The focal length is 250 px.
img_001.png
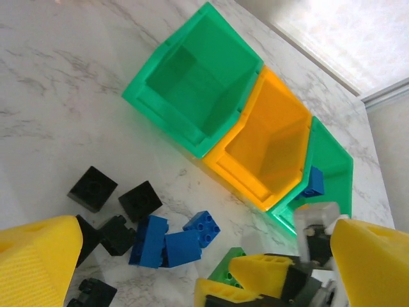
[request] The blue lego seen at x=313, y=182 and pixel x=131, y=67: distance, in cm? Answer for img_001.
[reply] 30.6 centimeters
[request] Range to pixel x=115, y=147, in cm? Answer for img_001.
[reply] 28.5 centimeters
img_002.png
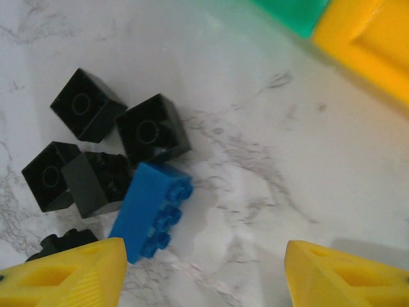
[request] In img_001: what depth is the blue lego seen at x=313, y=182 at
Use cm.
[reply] 37.0 centimeters
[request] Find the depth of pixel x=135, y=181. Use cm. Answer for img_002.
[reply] 12.6 centimeters
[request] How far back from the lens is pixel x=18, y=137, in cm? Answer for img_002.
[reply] 19.2 centimeters
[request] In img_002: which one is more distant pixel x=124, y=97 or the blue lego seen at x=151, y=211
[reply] pixel x=124, y=97
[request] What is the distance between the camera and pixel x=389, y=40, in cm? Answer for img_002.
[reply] 9.1 centimeters
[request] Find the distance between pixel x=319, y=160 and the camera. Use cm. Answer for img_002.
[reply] 13.2 centimeters
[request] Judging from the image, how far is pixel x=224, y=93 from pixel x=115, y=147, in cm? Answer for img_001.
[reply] 20.7 centimeters
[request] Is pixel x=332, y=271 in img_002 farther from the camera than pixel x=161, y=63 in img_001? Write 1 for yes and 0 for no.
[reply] 0
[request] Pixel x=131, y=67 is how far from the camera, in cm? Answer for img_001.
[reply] 33.2 centimeters
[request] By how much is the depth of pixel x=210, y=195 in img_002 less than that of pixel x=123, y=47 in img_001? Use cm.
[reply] 18.9 centimeters
